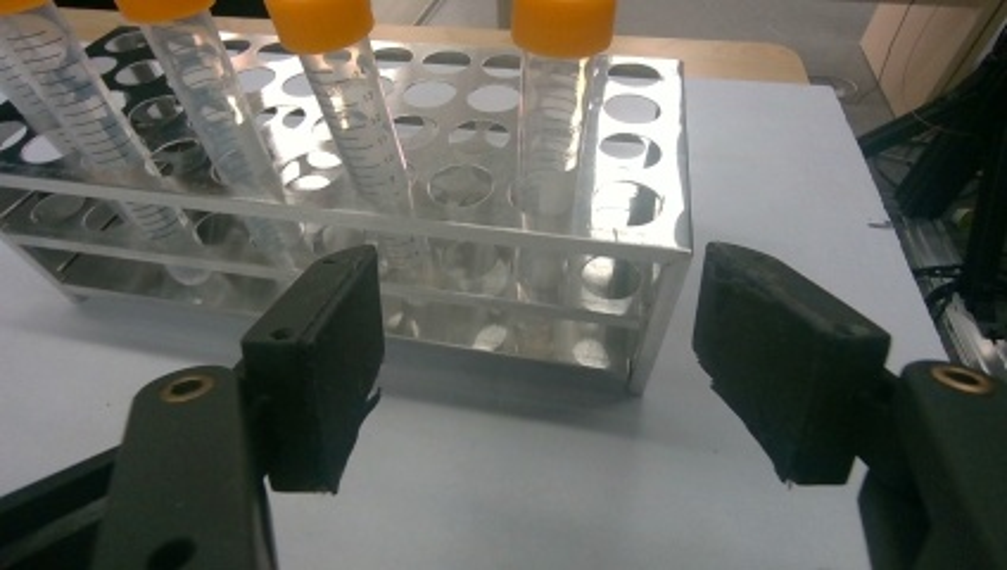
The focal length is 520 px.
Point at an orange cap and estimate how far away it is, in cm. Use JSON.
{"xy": [319, 24], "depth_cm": 10.4}
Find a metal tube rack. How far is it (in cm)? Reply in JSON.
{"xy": [452, 84], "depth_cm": 18.6}
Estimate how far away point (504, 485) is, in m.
0.16
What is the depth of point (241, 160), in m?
0.15
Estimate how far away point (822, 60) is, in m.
1.75
